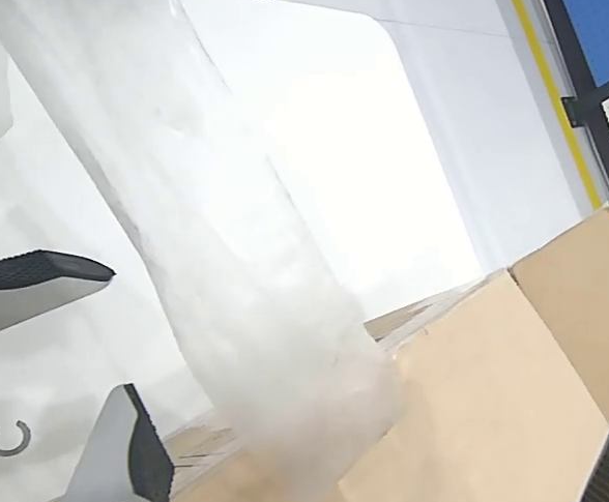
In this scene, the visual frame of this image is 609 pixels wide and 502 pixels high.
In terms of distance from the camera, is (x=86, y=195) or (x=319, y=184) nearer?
(x=86, y=195)

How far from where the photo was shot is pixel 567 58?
6.983ft

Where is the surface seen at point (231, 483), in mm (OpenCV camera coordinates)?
(-23, 69, 141)

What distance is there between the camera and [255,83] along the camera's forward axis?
41.0 centimetres

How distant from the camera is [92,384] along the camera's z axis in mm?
285

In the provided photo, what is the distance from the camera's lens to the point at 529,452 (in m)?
0.195

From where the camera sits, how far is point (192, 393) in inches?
12.13

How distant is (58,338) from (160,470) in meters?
0.208

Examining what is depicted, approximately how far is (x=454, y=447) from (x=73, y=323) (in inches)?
8.48

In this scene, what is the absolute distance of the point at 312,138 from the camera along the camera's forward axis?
0.422m

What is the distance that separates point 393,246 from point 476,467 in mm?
261

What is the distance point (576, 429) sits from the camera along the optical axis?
0.699 ft

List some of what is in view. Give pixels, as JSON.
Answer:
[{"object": "small split ring", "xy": [9, 438]}]

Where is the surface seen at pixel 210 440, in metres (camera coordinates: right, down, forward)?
(-0.038, 0.075, 0.191)

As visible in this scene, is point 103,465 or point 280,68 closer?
point 103,465

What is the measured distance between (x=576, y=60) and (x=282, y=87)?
2.163 metres

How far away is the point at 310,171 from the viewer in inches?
16.12

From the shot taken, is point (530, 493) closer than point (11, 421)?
Yes
